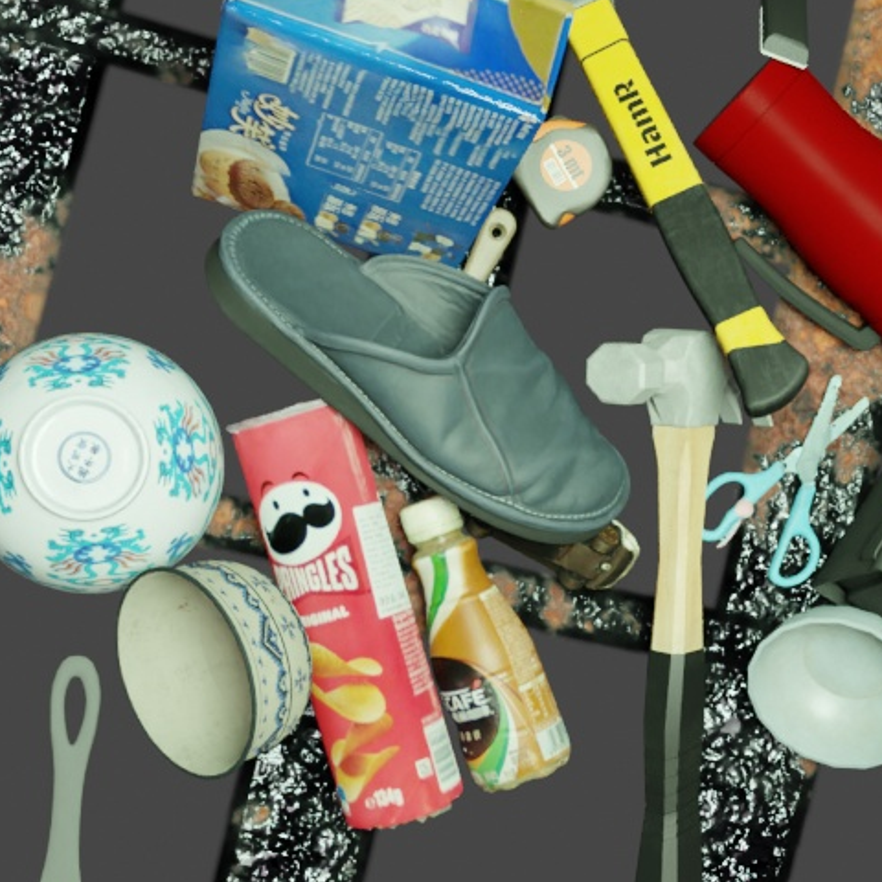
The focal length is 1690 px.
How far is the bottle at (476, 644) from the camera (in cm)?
94.7
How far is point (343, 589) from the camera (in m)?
0.89
